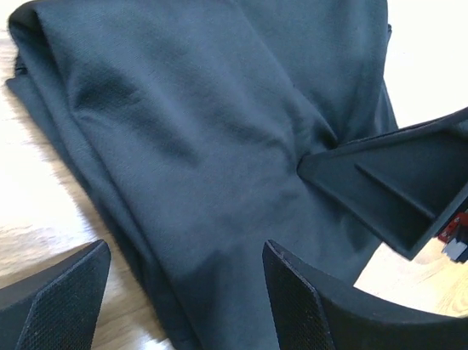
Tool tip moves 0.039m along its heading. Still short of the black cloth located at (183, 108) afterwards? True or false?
true
